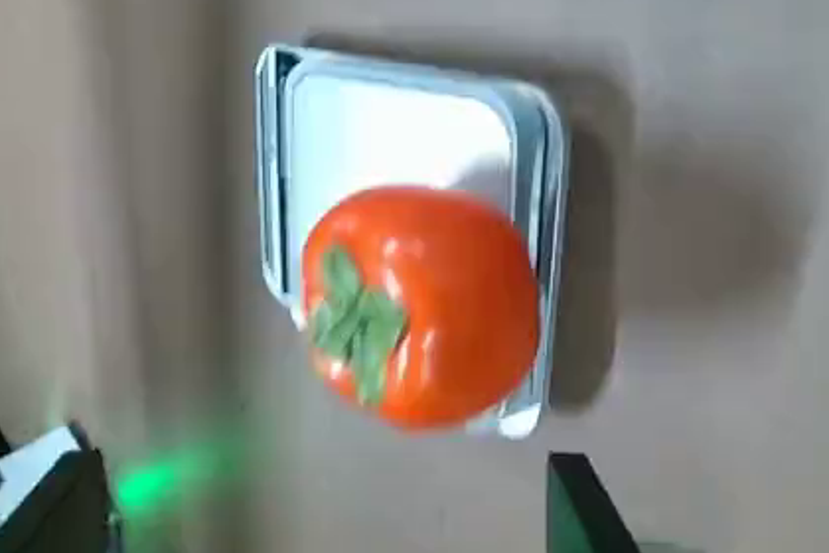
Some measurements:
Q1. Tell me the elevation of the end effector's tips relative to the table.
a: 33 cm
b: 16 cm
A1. b

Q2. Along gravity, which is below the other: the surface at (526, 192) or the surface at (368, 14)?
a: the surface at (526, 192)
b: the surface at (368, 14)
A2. b

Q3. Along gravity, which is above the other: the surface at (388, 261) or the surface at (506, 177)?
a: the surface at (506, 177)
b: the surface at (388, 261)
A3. b

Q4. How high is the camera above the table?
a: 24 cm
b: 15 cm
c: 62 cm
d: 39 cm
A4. a

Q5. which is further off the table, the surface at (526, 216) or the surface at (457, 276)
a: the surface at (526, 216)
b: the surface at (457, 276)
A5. b

